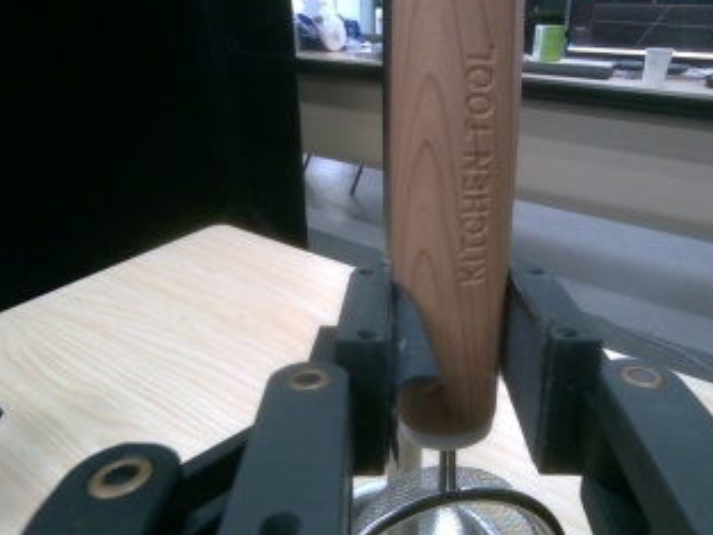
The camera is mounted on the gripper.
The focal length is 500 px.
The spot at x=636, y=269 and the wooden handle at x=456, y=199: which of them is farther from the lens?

the spot at x=636, y=269

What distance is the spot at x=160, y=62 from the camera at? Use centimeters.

131.0cm

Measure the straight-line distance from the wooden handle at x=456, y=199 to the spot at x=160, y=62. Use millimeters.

1426mm

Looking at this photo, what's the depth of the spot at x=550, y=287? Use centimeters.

8.7cm

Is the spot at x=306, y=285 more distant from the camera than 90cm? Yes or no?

no

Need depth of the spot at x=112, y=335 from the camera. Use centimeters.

55.0cm

